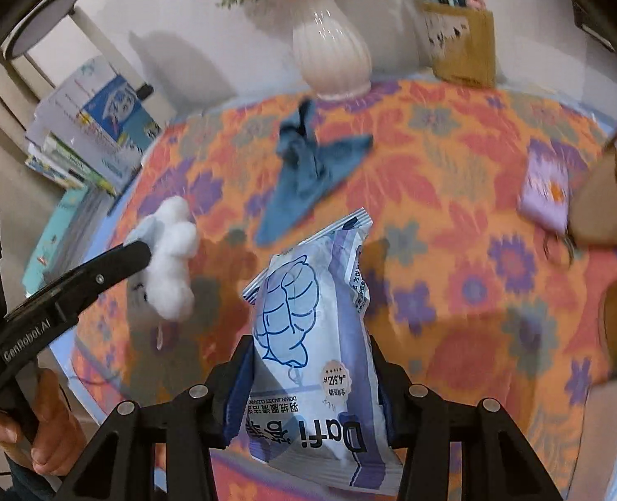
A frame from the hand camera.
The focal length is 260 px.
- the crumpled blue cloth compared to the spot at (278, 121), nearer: crumpled blue cloth
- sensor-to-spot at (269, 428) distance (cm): 8.8
